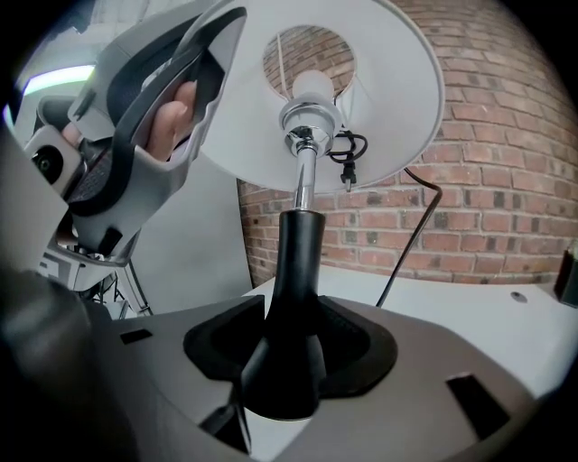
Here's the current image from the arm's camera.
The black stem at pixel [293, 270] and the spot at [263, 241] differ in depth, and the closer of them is the black stem at pixel [293, 270].
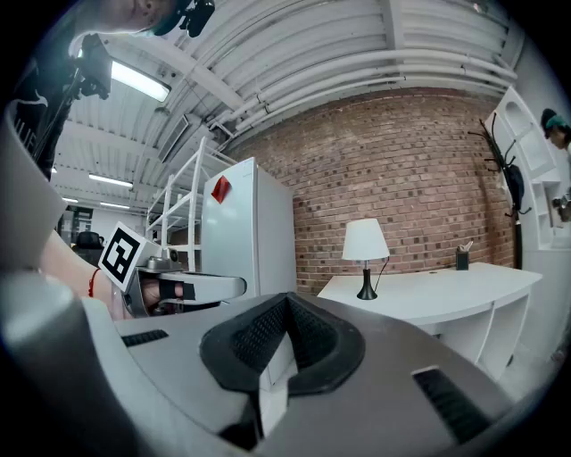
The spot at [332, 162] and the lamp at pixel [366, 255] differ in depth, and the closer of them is the lamp at pixel [366, 255].
